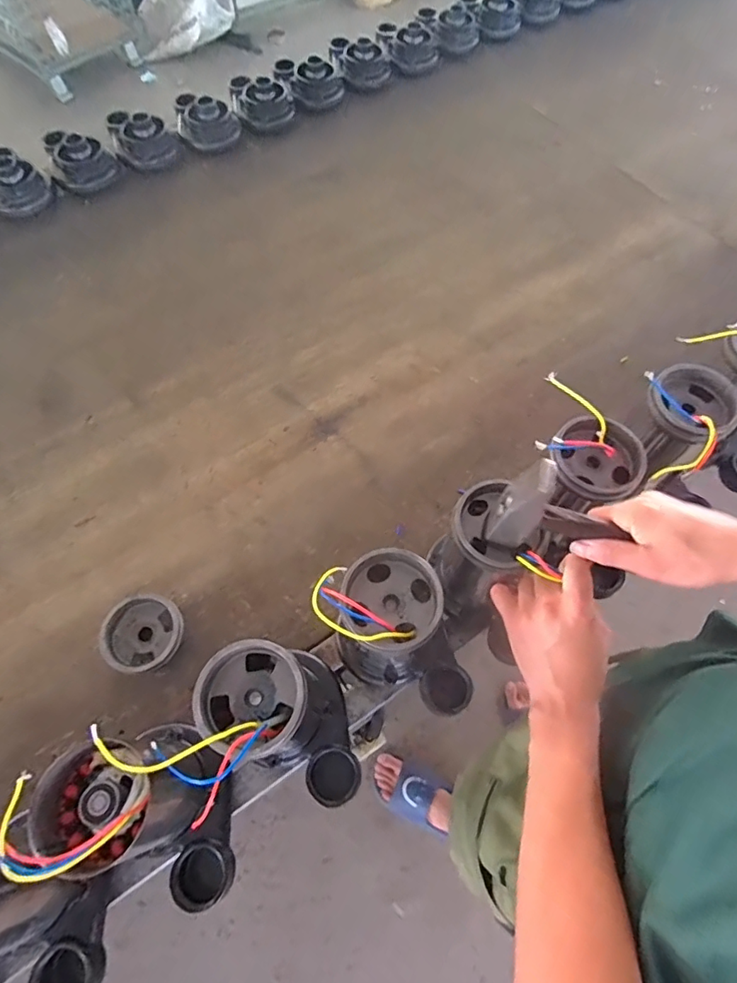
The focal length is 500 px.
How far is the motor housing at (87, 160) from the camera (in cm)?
97.2
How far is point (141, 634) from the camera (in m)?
0.581
